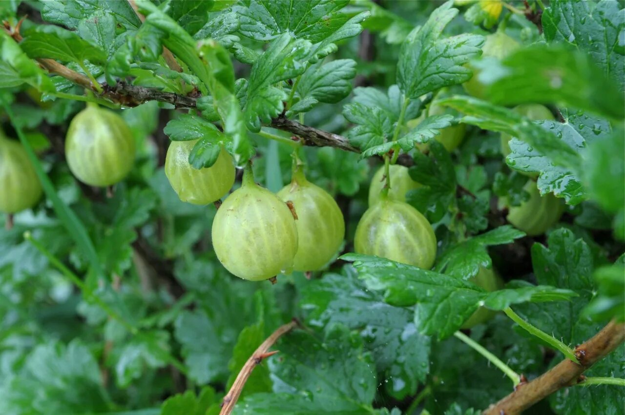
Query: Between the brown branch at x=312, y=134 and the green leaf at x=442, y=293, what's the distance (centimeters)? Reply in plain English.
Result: Straight line: 5.1 centimeters.
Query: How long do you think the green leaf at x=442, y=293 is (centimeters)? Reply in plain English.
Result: Probably 4.6 centimeters.
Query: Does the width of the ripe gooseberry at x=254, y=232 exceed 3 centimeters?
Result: no
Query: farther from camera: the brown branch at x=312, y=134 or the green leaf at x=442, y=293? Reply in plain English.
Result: The brown branch, it's more distant.
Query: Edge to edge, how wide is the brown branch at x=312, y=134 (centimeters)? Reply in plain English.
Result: Maybe 0.4 centimeters.
